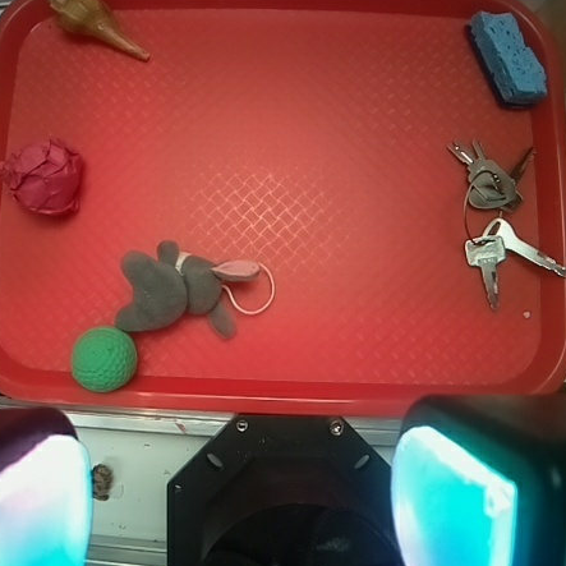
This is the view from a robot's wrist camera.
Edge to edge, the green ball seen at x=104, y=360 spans 4.0 cm.
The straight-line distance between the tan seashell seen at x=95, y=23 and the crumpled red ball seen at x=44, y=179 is 12.3 cm.
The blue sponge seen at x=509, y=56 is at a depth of 27.6 cm.
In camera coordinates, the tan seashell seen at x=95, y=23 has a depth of 29.1 cm.
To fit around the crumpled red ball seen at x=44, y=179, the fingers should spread 5.0 cm.
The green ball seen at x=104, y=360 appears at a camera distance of 25.8 cm.
